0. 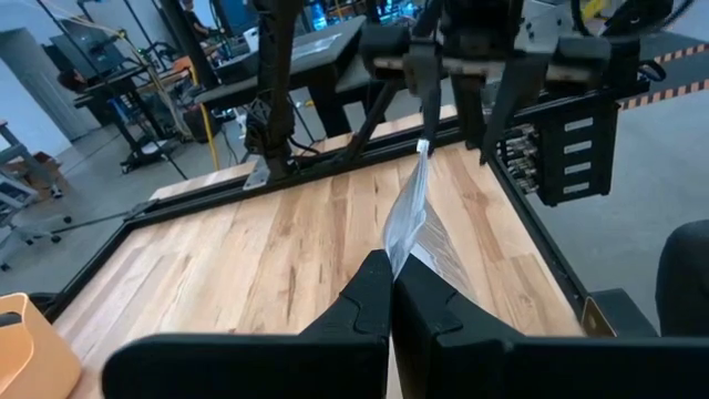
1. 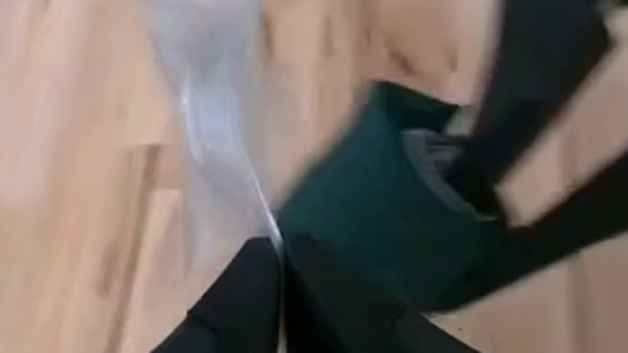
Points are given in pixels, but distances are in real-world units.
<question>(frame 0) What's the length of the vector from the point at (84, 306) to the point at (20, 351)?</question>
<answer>Around 12.8 centimeters, point to point.</answer>
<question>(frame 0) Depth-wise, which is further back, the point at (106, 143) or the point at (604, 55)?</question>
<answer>The point at (106, 143) is deeper.</answer>
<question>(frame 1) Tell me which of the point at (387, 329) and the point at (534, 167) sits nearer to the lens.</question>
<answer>The nearer one is the point at (387, 329).</answer>
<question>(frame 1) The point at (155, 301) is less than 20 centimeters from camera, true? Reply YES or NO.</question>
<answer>NO</answer>
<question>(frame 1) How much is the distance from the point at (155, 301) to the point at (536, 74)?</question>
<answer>It's about 26.5 centimeters.</answer>
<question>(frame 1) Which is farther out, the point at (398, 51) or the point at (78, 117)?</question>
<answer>The point at (78, 117) is the farther one.</answer>
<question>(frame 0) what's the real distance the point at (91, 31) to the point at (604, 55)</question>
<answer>They're about 483.7 centimeters apart.</answer>
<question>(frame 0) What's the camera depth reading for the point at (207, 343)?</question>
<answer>That's 3.4 centimeters.</answer>
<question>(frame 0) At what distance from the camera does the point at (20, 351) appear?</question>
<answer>The camera is 47.3 centimeters from the point at (20, 351).</answer>
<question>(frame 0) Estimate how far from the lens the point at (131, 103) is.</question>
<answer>About 414.6 centimeters from the camera.</answer>
